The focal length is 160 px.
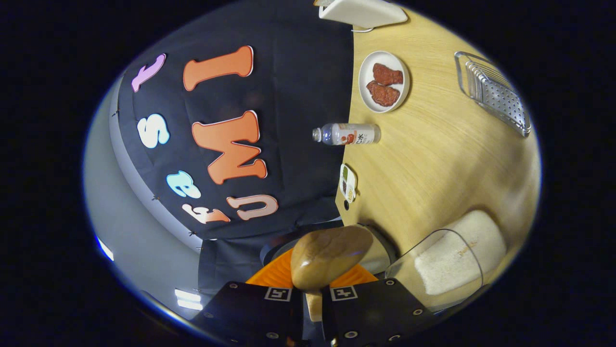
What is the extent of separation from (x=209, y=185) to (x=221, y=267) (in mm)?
770

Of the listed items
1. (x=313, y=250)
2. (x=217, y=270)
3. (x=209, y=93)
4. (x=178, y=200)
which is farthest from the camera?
(x=217, y=270)

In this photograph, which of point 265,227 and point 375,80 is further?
point 265,227

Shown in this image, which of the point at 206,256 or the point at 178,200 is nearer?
the point at 178,200

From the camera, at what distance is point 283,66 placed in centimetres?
41.9

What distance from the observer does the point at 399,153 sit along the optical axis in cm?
34.2

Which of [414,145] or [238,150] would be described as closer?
[414,145]

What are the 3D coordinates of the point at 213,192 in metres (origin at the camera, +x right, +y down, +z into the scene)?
(-0.543, 0.099, 0.749)

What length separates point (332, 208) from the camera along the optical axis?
1.11m

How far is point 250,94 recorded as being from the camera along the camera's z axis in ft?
1.56

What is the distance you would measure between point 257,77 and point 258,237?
1.22m

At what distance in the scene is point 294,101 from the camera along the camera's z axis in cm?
53.2

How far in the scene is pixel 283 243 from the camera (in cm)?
38.8

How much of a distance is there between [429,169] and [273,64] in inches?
23.68

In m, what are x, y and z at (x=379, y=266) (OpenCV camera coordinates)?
(0.161, 0.236, 0.272)

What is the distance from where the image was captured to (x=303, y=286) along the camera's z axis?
2.83 inches

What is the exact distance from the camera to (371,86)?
0.34 m

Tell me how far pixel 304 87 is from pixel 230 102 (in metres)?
0.29

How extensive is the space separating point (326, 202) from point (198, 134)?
88.7 cm

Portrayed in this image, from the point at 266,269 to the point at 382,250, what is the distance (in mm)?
323

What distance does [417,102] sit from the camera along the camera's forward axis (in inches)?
8.97

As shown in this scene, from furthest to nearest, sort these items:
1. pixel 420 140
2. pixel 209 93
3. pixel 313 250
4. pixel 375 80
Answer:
pixel 209 93 > pixel 375 80 > pixel 420 140 > pixel 313 250

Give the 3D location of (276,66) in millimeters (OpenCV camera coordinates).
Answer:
(-119, -449, 414)
